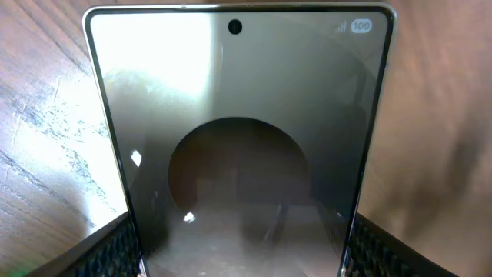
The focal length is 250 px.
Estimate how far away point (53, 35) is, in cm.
14.3
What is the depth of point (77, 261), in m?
0.061
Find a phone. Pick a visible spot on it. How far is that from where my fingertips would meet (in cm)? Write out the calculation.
Where the fingertips would meet: pixel (245, 227), depth ~ 9.5 cm
Phone: pixel (240, 84), depth ~ 7.3 cm
Forward = object depth - fingertip depth = 7.3 - 9.5 = -2.2 cm
Right of the fingertips ~ -0.1 cm
Down from the fingertips ~ -5.0 cm
Straight-line distance = sqrt(forward**2 + right**2 + down**2) = sqrt((-2.2)**2 + (-0.1)**2 + (-5.0)**2) = 5.5 cm
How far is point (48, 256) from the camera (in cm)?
18.2
